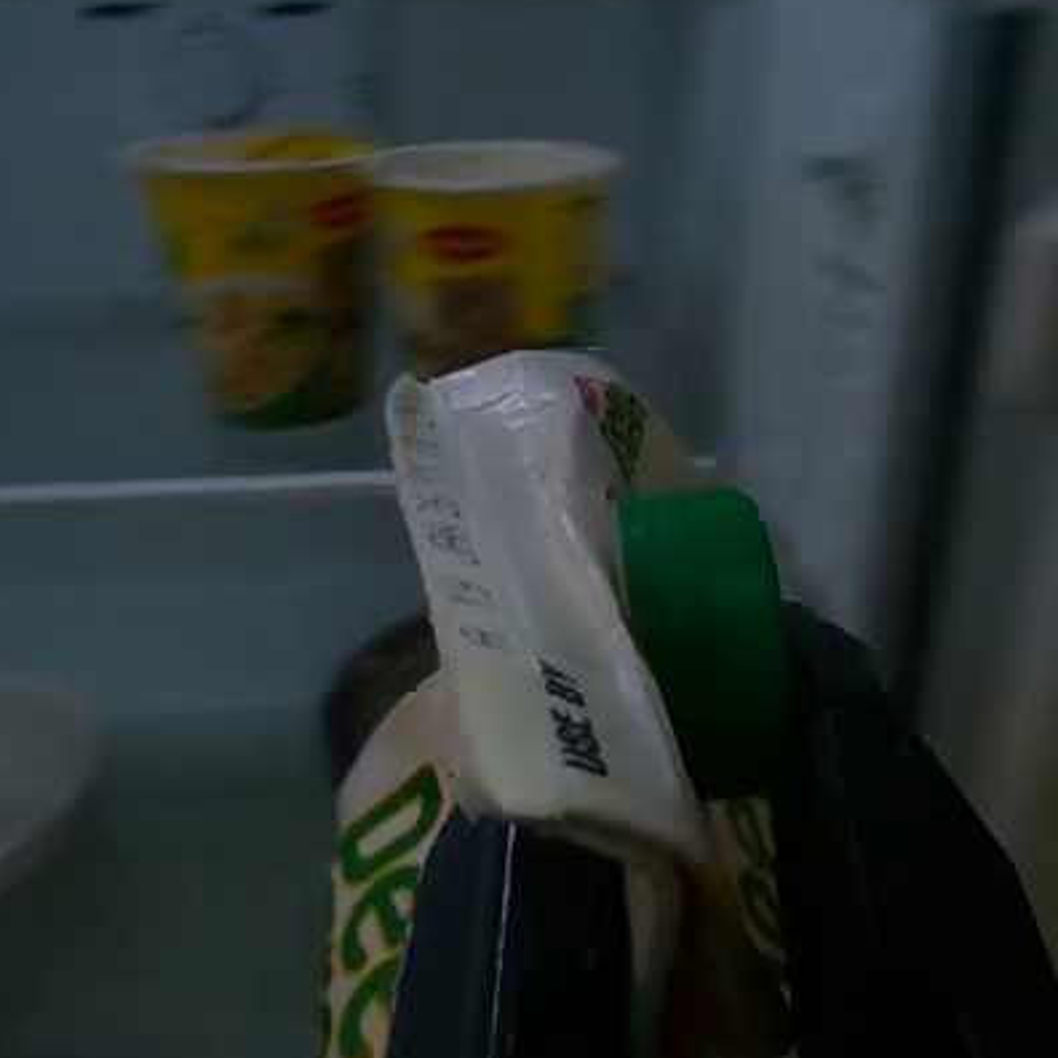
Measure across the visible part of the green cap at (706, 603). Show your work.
Real size ≈ 2.6 cm
Edges: (689, 492), (736, 796)
Size in pixels = √((736 - 689)² + (796 - 492)²) = 308 px
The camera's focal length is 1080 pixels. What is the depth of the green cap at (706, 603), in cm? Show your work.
Depth = focal length · real size / size in pixels = 1080 · 2.6 / 308 = 9.1 cm
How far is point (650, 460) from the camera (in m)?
0.119
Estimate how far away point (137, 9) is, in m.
0.552
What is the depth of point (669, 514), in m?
0.094
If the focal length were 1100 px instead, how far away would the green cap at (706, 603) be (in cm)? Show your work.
Depth = focal length · real size / size in pixels = 1100 · 2.6 / 308 = 9.3 cm
